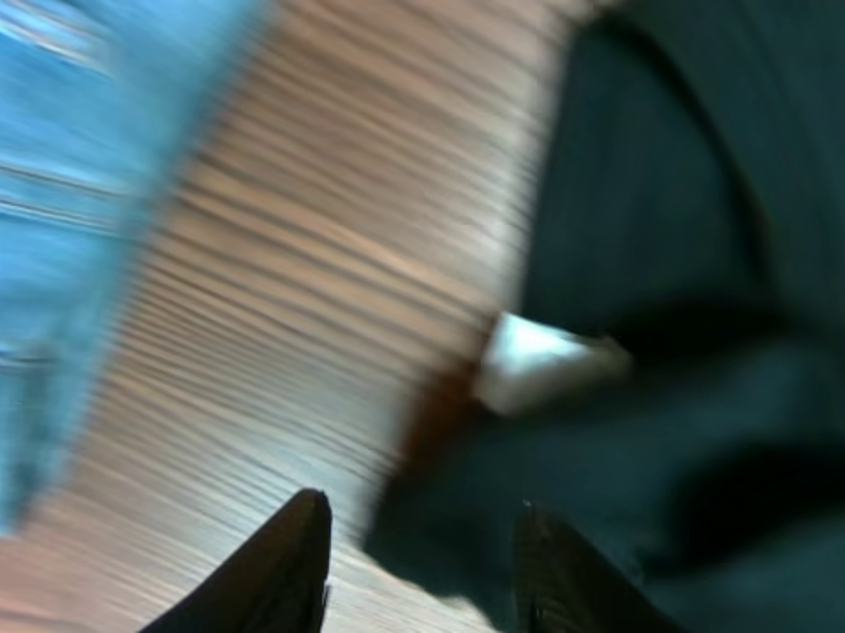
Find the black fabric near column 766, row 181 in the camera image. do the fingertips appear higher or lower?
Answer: lower
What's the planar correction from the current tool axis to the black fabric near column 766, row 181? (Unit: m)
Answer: right by 0.092m, then up by 0.038m
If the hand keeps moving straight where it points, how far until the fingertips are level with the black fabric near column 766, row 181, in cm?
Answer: about 8.1cm
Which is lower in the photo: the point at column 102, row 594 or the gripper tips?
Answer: the point at column 102, row 594
